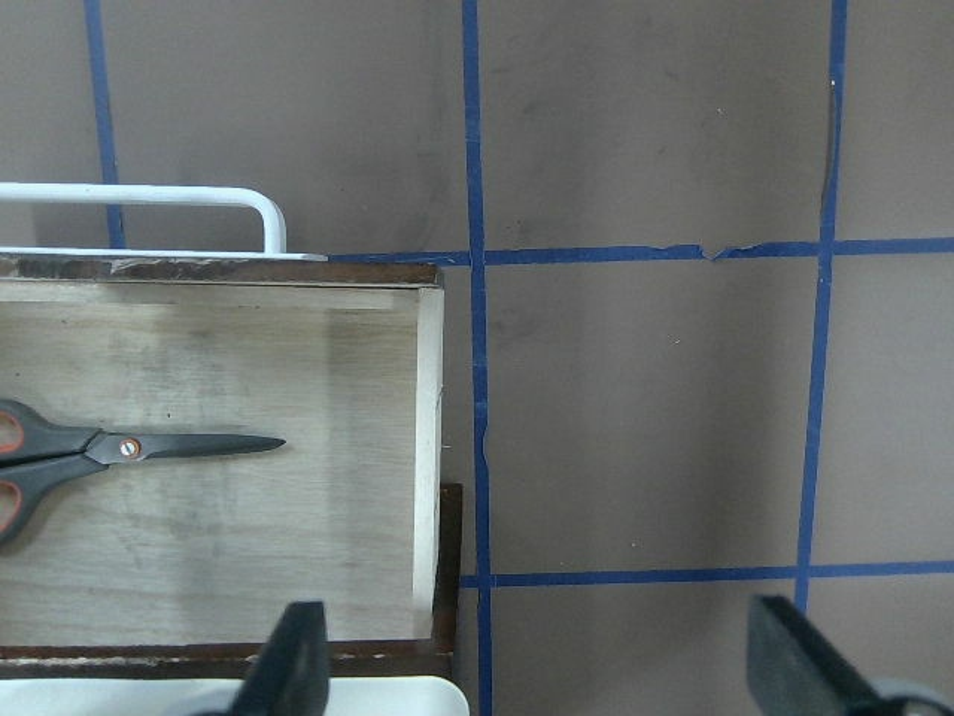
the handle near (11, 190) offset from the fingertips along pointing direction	16.5 centimeters.
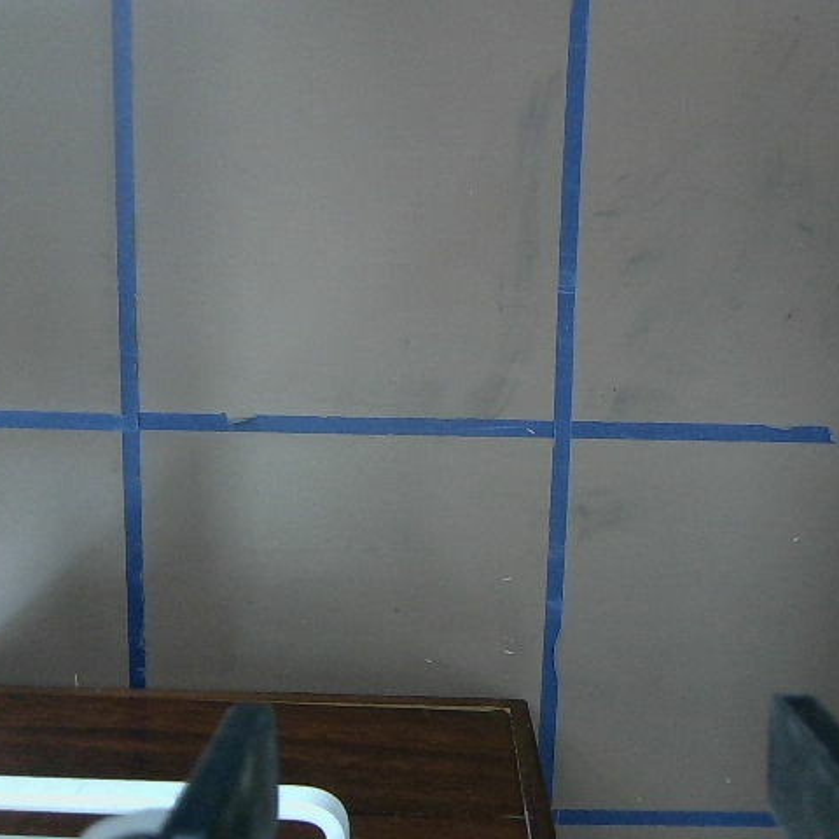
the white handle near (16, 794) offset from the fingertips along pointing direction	14.7 centimeters.
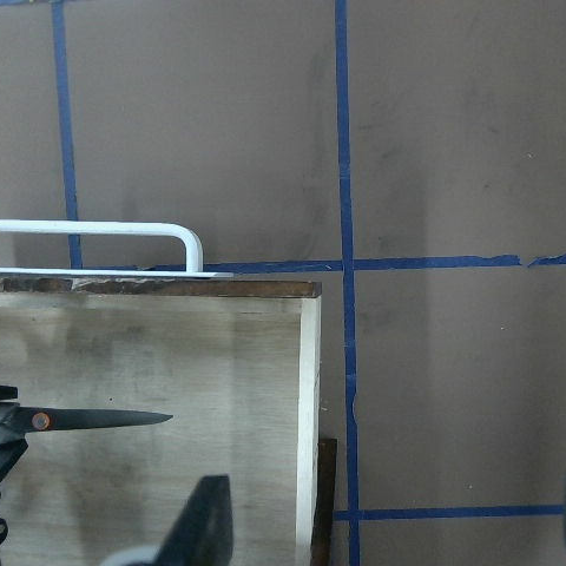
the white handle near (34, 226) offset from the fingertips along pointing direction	18.2 centimeters.
